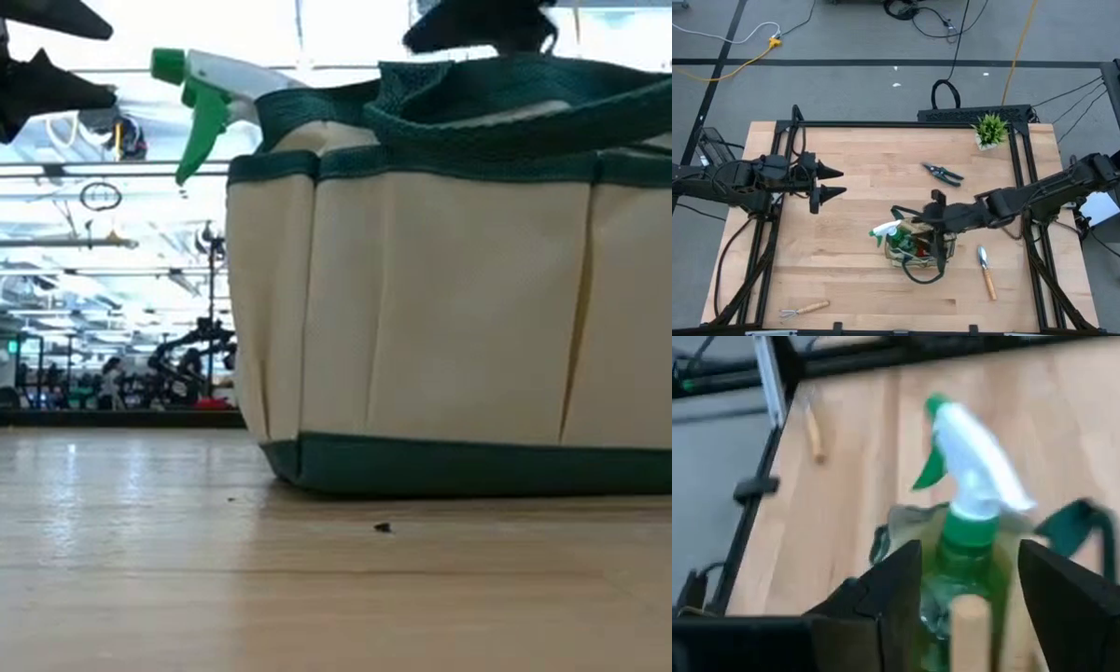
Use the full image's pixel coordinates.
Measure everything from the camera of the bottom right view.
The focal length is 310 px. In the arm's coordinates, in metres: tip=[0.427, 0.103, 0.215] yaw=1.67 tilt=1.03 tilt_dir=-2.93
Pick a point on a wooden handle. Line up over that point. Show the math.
Wooden handle: at (965, 623)
Where the gripper would land: (981, 612)
Offset right in the image ≈ -0.010 m
Offset up in the image ≈ -0.005 m
Image right, in the arm's axes = (cos(yaw), sin(yaw)) = (cos(1.67), sin(1.67)) = (-0.099, 0.995)
Image up, in the arm's axes = (-sin(yaw), cos(yaw)) = (-0.995, -0.099)
Move = offset right × image right + offset up × image up = -0.010 × (-0.099, 0.995) + (-0.005) × (-0.995, -0.099) = (0.006, -0.009) m
Target = tip + move = (0.427, 0.103) + (0.006, -0.009) = (0.433, 0.094) m
Length of the move = √(0.006² + (-0.009)²) = 0.011 m
Lined up to begin with (within 0.02 m)? 0.011 < 0.02, so yes
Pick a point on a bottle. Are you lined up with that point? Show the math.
Bottle: at (972, 488)
Where the gripper would land: (981, 612)
Offset right in the image ≈ 0.001 m
Offset up in the image ≈ 0.056 m
Image right, in the arm's axes = (cos(yaw), sin(yaw)) = (cos(1.67), sin(1.67)) = (-0.099, 0.995)
Image up, in the arm's axes = (-sin(yaw), cos(yaw)) = (-0.995, -0.099)
Move = offset right × image right + offset up × image up = 0.001 × (-0.099, 0.995) + 0.056 × (-0.995, -0.099) = (-0.056, -0.005) m
Target = tip + move = (0.427, 0.103) + (-0.056, -0.005) = (0.371, 0.098) m
Length of the move = √((-0.056)² + (-0.005)²) = 0.056 m
Lined up (within 0.02 m)? 0.056 ≥ 0.02, so no
